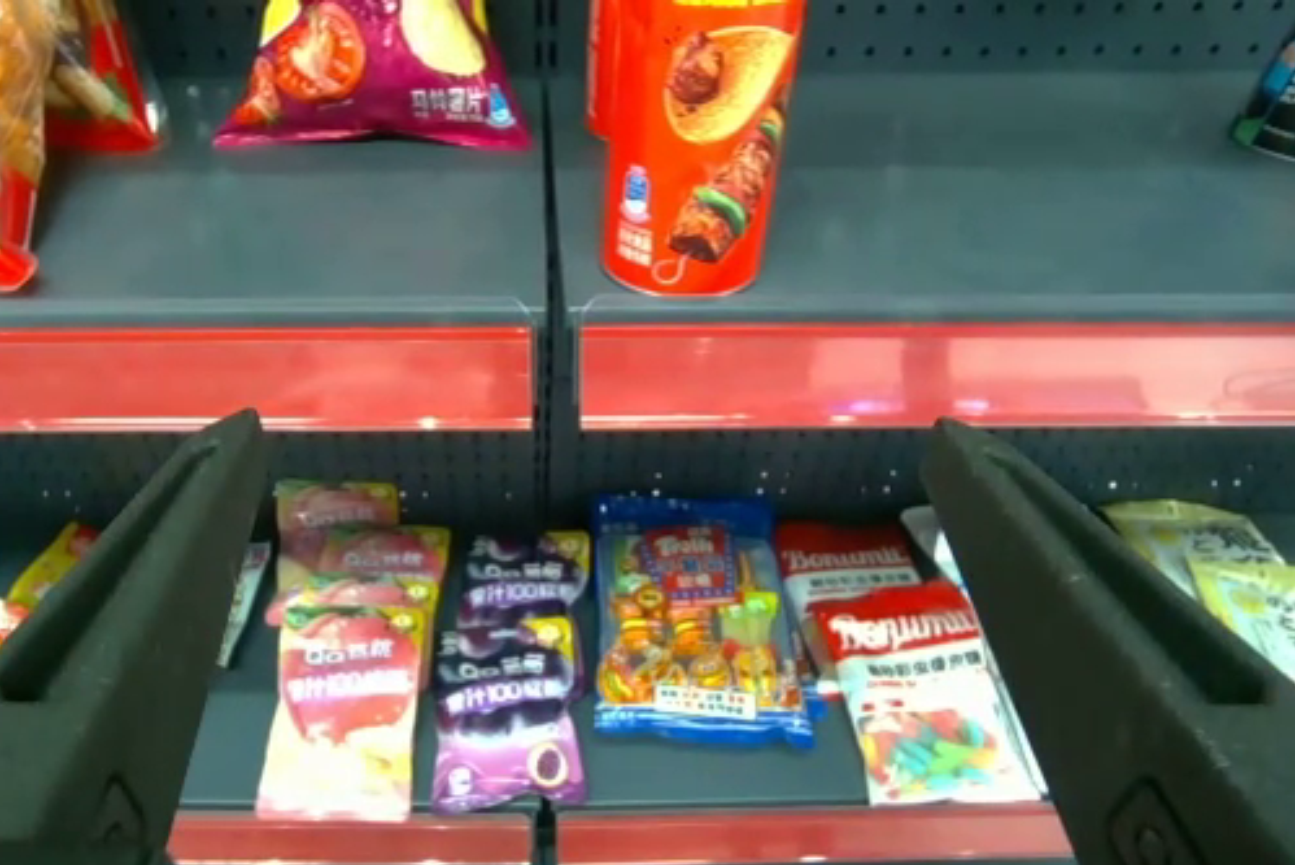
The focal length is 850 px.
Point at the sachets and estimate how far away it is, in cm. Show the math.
Position in the image: (486, 663)
Edge pixels: (436, 671), (579, 674)
Apparent span = √((579 - 436)² + (674 - 671)²) = 143 px
Real span ≈ 11.4 cm
Distance from the camera = focal length · real span / apparent span = 850 · 11.4 / 143 = 67.8 cm
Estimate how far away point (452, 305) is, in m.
0.325
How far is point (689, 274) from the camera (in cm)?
32.5
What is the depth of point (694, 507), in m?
0.774
